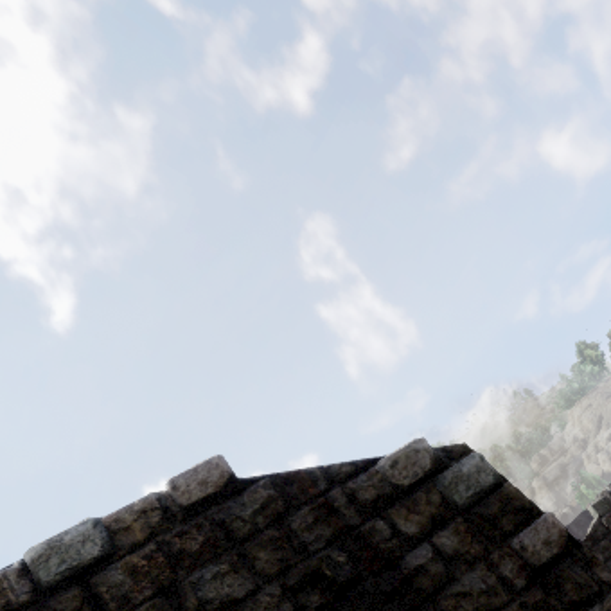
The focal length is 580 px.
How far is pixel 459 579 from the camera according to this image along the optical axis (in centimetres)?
483

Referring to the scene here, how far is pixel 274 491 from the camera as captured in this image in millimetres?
5575

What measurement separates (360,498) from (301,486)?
0.60 m

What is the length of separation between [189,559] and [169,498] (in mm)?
664

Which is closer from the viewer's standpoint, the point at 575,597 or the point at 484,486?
the point at 575,597

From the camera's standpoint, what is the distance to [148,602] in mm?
4882

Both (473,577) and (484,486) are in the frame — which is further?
(484,486)

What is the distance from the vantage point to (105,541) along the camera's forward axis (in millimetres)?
5270

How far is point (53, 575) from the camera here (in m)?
5.07

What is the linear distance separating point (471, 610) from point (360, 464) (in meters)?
1.80

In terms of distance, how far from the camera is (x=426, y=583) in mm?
4826

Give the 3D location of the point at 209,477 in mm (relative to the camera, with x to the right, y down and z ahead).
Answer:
(-918, 1692, 5646)

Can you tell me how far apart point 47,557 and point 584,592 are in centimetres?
484

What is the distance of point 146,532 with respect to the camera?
17.5ft

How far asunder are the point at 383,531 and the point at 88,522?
106 inches

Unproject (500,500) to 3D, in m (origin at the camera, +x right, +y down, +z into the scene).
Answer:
(1.96, 1.97, 5.37)

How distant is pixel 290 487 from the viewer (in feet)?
18.4

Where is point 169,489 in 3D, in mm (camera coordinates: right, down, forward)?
(-1274, 1786, 5592)

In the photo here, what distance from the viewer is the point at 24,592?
5.03m

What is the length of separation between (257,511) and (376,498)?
1150 mm
